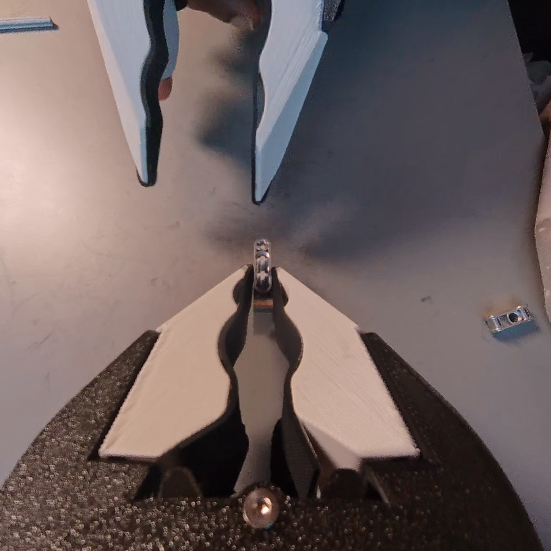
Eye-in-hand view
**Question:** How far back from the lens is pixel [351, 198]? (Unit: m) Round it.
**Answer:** Somewhere near 0.19 m.

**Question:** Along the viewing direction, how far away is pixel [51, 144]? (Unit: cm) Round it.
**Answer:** Approximately 18 cm.

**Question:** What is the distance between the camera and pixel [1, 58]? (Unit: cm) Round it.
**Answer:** Its depth is about 20 cm.

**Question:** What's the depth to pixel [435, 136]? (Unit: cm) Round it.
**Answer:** The camera is 20 cm from pixel [435, 136].

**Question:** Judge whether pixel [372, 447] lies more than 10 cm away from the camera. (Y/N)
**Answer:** N

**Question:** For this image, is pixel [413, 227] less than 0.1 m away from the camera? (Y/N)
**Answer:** N

